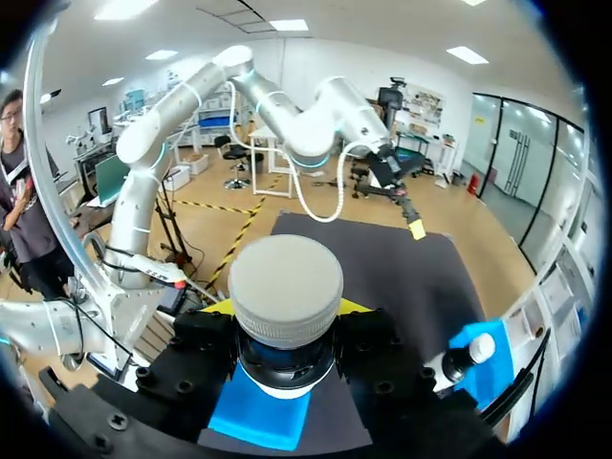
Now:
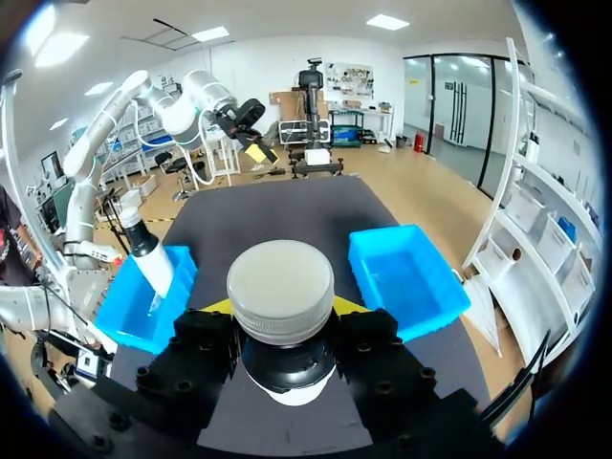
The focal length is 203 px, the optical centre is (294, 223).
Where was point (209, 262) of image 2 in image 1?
hidden
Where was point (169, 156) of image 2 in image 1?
[228, 140]
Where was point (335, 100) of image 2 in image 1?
[402, 121]
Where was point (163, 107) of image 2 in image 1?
[275, 105]
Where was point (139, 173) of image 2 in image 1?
[190, 148]
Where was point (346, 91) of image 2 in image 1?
[414, 114]
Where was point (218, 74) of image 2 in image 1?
[290, 68]
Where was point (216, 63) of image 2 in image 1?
[290, 56]
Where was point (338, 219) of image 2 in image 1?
[440, 292]
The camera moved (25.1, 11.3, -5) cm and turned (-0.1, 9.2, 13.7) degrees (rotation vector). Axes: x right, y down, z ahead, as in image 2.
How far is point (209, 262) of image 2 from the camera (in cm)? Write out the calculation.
In image 1: hidden, so can't triangulate
Depth ≈ 43.9 cm
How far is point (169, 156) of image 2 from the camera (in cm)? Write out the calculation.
In image 1: (228, 140)
Lens distortion: too large to triangulate
Depth ≈ 237.2 cm
